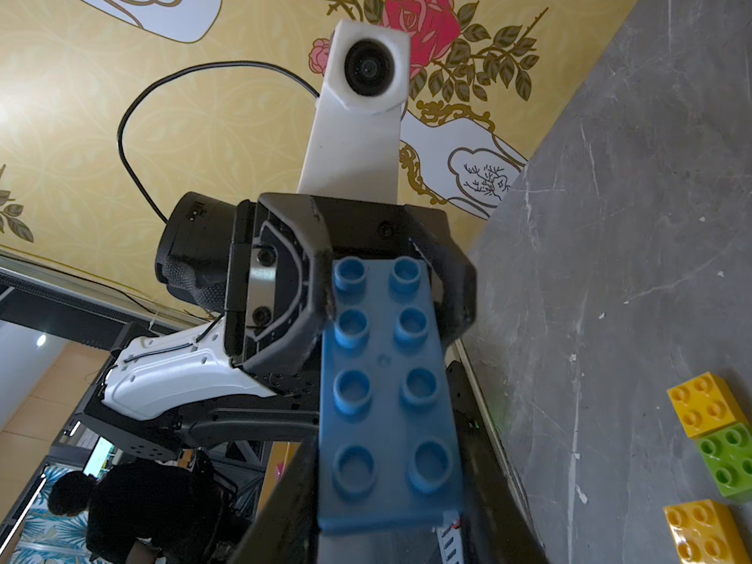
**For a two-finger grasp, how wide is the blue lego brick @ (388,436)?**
3.0 cm

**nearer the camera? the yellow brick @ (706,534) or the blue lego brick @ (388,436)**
the blue lego brick

